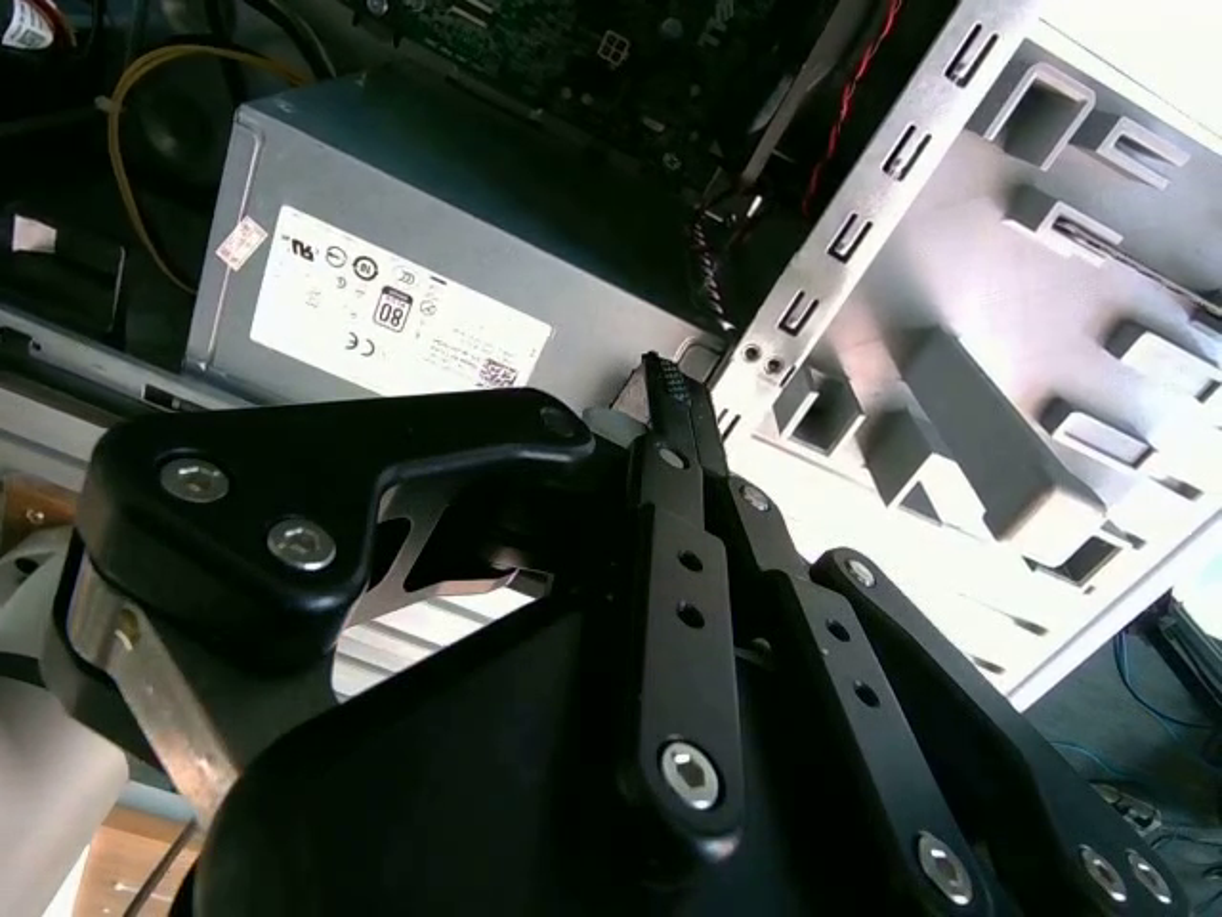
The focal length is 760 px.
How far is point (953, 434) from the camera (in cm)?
32.0
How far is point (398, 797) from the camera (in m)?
0.060
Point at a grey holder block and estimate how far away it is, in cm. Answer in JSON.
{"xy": [1041, 511], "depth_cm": 25.2}
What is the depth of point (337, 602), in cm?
7.4
